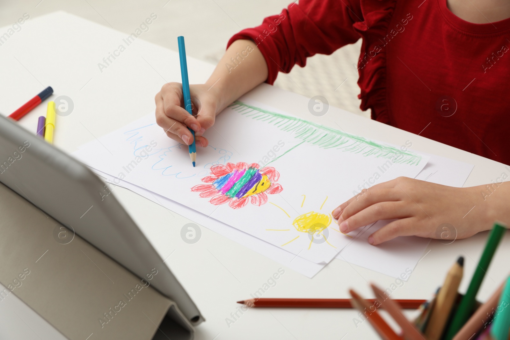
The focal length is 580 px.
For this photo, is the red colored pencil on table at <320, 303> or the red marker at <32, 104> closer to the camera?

red colored pencil on table

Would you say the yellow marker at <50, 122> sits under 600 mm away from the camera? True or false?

false

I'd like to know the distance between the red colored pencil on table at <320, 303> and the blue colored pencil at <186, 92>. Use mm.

332

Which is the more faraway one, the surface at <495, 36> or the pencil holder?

surface at <495, 36>

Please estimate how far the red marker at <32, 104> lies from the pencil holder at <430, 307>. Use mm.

583

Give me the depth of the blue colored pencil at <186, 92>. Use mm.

718

